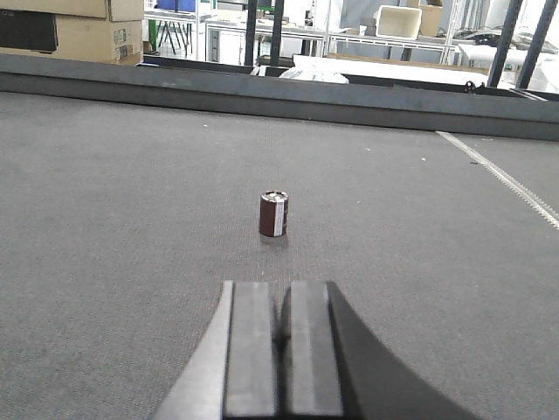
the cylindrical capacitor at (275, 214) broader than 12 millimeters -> yes
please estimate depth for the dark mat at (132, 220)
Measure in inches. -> about 18.5 inches
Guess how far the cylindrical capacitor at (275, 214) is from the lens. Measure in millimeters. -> about 446 millimeters
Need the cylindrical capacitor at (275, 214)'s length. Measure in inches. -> about 1.9 inches
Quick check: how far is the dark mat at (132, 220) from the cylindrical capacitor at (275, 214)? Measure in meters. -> about 0.157 meters
